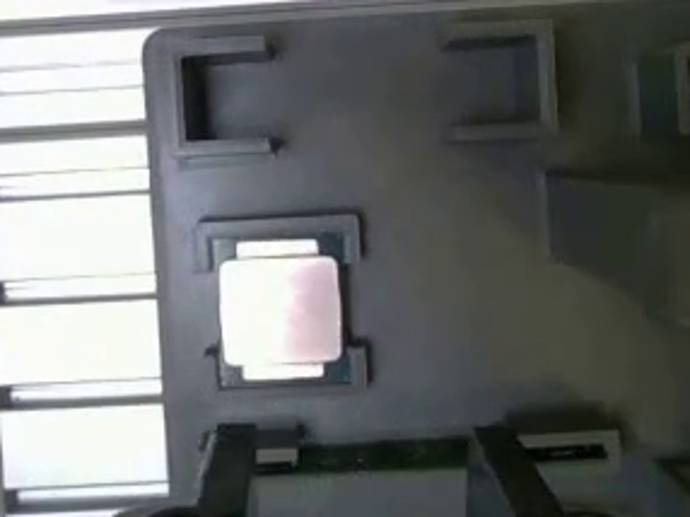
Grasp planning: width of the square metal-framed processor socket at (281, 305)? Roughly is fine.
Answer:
about 4 cm
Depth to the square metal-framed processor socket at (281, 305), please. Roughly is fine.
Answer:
about 33 cm
